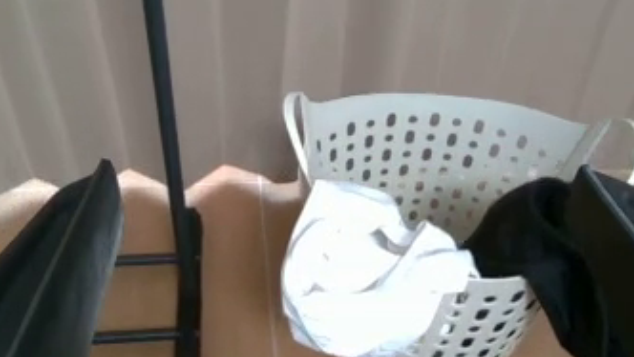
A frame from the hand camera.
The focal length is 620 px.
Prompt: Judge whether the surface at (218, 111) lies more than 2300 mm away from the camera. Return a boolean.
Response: False

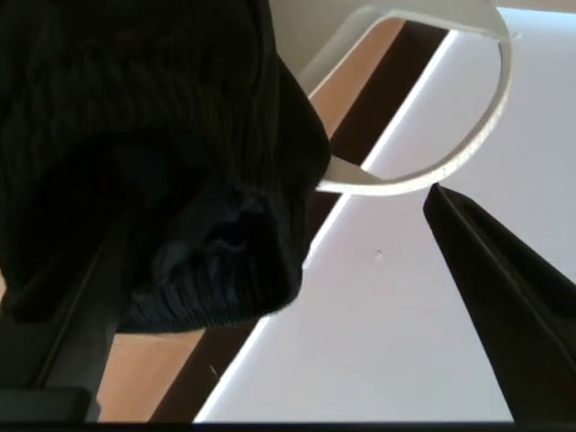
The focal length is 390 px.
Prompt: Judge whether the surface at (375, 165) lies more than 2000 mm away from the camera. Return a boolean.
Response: False

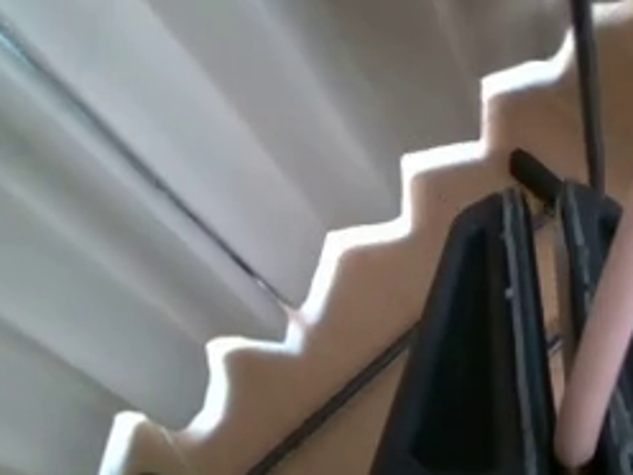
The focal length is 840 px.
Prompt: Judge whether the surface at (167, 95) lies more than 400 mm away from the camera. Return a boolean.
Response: True

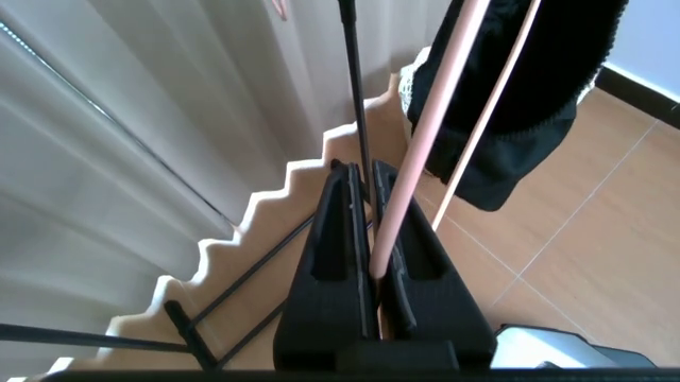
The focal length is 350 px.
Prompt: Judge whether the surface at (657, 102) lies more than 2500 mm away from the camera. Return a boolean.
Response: False

